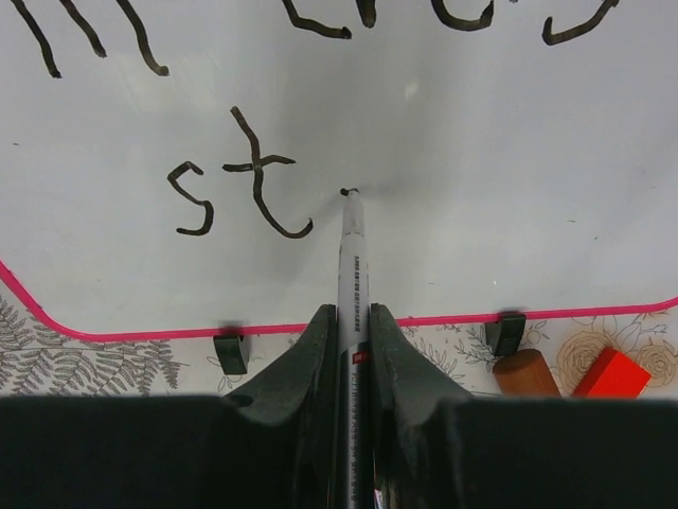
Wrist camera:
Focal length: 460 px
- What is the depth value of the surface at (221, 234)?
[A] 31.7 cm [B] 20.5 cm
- [B]
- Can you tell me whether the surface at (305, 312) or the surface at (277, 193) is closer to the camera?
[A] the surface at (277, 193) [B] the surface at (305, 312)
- [A]
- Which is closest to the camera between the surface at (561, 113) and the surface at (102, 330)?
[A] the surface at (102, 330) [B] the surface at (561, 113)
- [B]
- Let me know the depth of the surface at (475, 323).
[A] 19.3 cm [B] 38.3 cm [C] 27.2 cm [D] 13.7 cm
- [C]
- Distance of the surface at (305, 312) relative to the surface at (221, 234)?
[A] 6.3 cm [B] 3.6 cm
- [A]
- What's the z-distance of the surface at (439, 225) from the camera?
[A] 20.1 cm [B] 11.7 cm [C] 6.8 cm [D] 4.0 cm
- [A]
